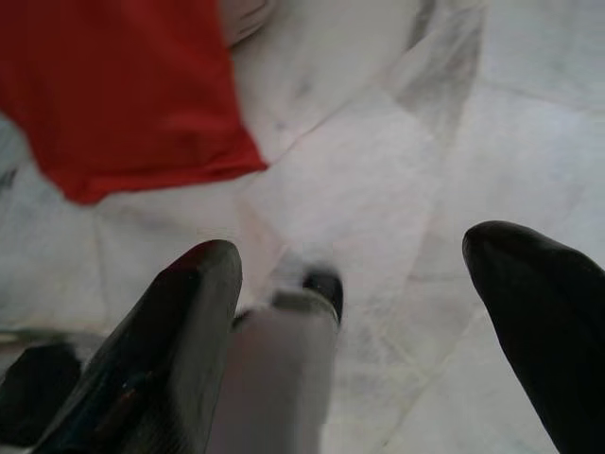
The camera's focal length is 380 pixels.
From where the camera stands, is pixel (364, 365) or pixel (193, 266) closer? pixel (193, 266)
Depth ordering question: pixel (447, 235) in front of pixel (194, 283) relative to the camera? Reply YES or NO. NO
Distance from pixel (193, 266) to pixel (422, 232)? Looks like 58.2 cm.
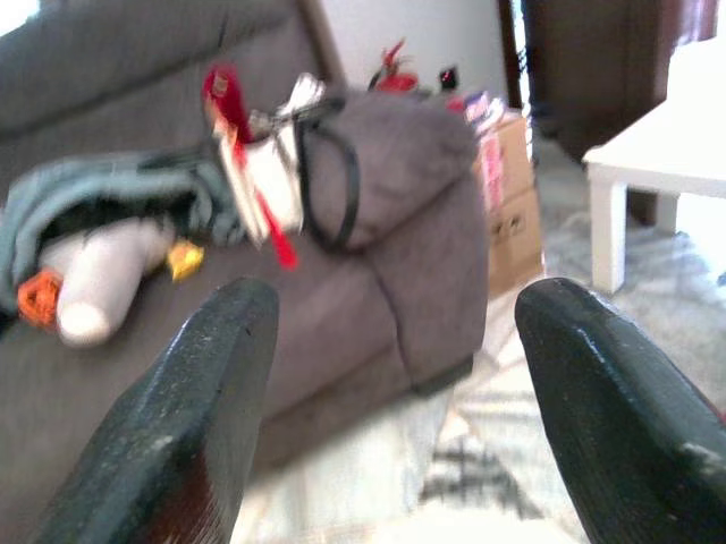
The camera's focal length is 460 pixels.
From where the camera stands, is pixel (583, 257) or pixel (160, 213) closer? pixel (160, 213)
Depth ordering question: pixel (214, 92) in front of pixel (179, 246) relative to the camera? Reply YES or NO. YES
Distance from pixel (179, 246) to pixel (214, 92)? Looks like 34.9 cm.
